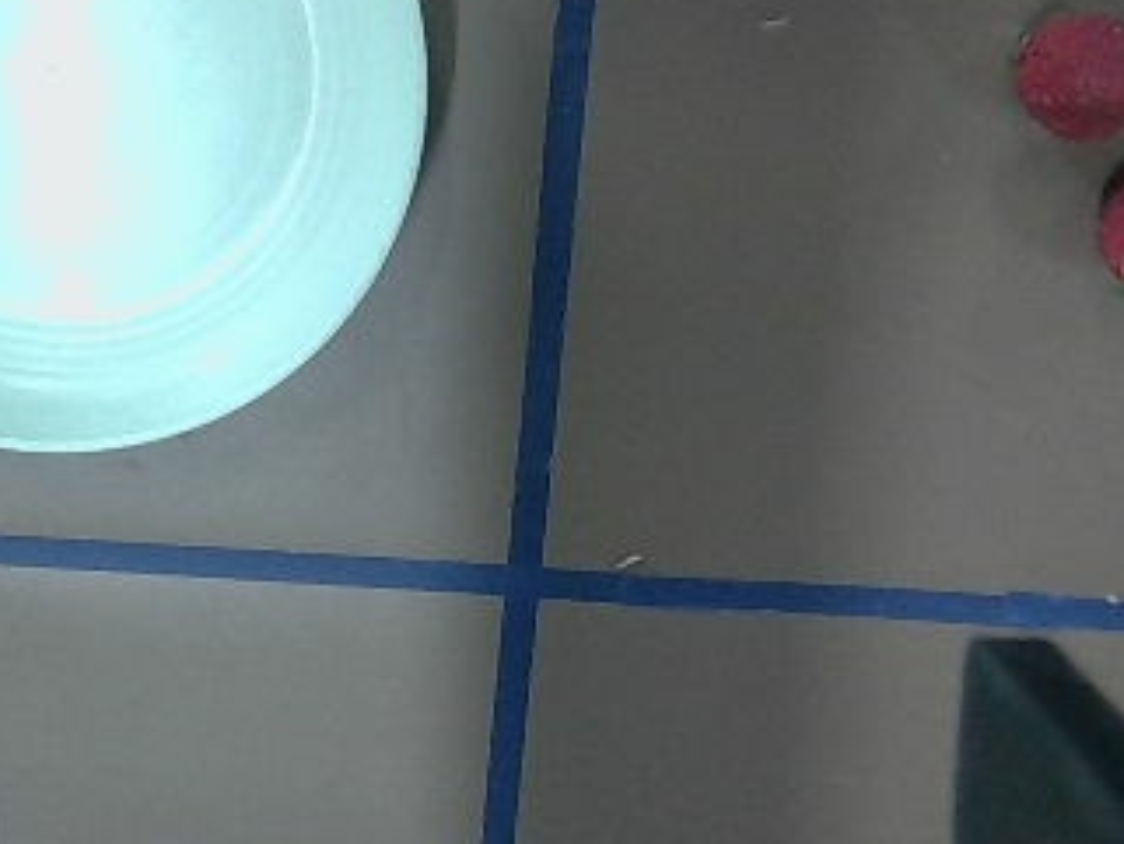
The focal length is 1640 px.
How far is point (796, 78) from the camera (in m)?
0.427
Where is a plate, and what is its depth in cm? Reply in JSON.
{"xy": [33, 57], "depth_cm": 43.0}
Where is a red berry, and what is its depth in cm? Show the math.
Location: (1083, 64)
Endpoints: (1085, 15), (1085, 138)
Span in pixels = 138 − 15 = 123 px
True span ≈ 3.0 cm
Distance from the camera = focal length × true span / span in pixels = 1640 × 3.0 / 123 = 40.0 cm
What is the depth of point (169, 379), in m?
0.446
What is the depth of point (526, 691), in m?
0.487
